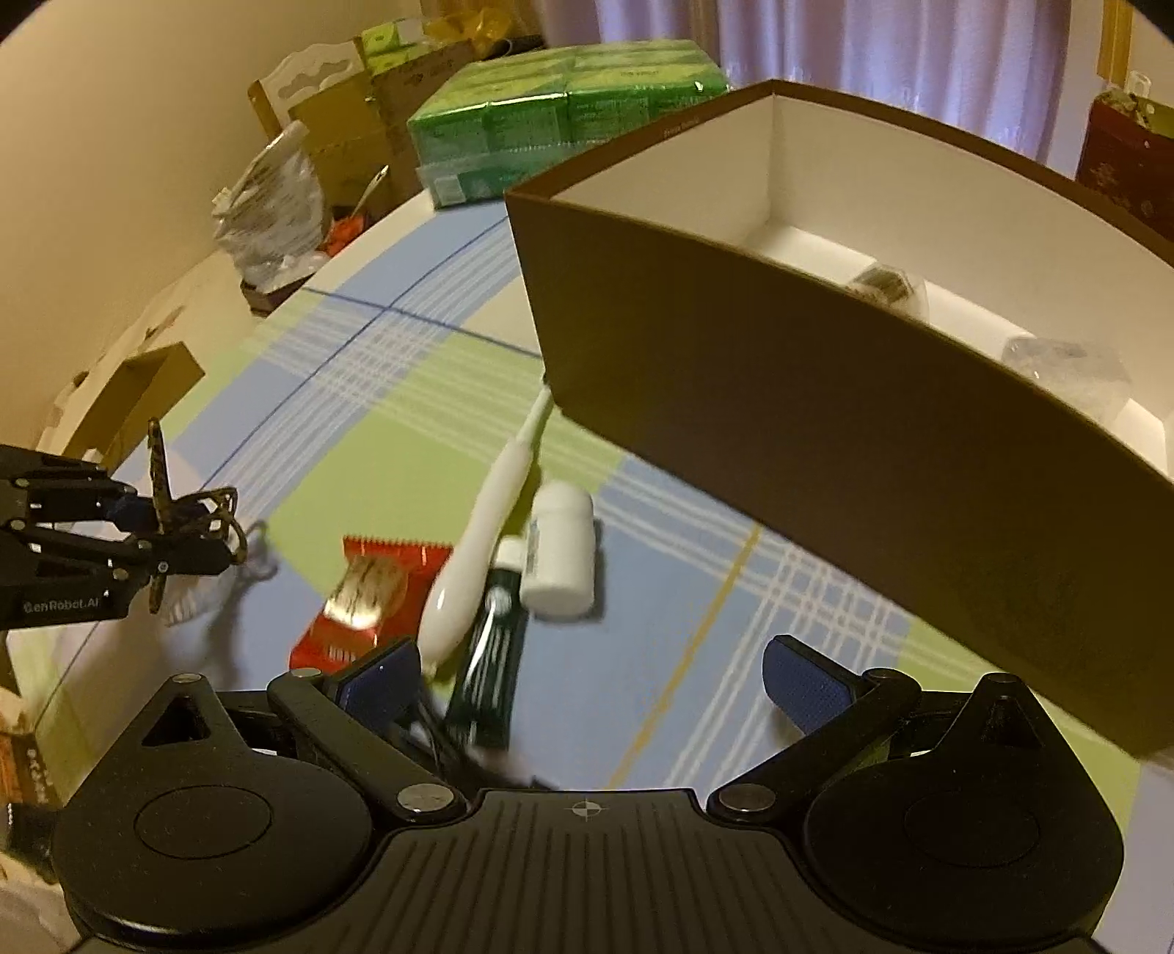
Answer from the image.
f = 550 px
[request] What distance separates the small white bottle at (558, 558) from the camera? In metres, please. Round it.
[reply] 0.20 metres
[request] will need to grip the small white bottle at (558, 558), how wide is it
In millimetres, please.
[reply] 26 millimetres
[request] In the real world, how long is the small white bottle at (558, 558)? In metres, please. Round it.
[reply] 0.05 metres
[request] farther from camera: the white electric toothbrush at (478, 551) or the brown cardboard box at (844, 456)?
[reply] the white electric toothbrush
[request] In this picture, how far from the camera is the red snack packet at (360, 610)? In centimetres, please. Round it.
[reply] 19 centimetres
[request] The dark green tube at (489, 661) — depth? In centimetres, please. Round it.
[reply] 19 centimetres
